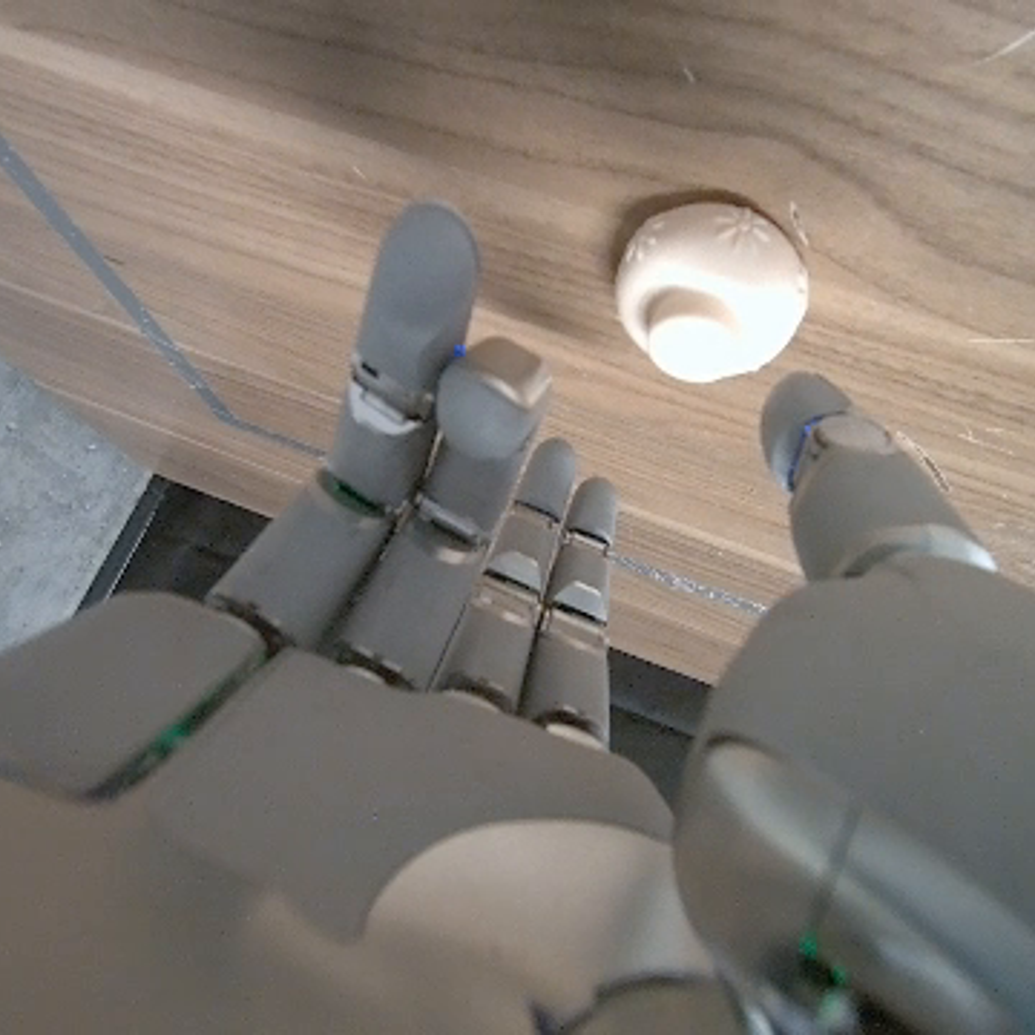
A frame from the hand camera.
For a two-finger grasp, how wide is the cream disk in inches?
About 2 in
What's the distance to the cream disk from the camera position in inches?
About 6 in
